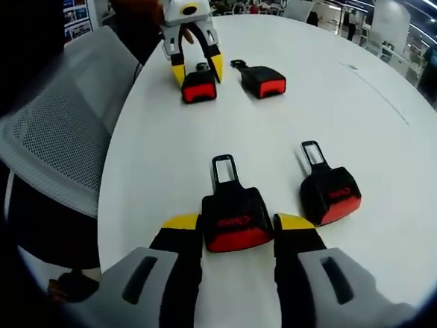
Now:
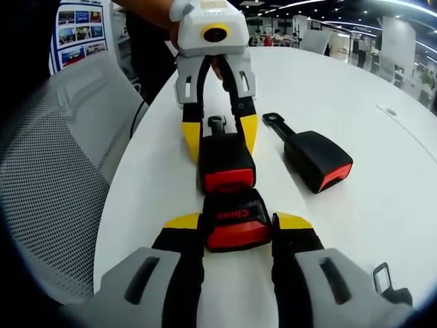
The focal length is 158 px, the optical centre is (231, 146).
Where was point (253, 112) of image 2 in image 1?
[219, 53]
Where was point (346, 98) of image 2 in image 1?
[310, 54]
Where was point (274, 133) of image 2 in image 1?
[237, 70]
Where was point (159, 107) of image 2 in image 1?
[152, 65]
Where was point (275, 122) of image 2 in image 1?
[239, 65]
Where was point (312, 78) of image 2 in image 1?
[284, 39]
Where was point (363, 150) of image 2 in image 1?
[310, 84]
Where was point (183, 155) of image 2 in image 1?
[172, 88]
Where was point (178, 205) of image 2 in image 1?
[169, 112]
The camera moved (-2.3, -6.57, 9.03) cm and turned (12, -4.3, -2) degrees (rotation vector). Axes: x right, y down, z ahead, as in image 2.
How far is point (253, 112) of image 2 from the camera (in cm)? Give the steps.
In image 1: (219, 53)
Lens distortion: too large to triangulate
Depth ≈ 18.5 cm
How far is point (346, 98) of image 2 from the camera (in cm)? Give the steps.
In image 1: (310, 54)
Lens distortion: too large to triangulate
Depth ≈ 32.9 cm
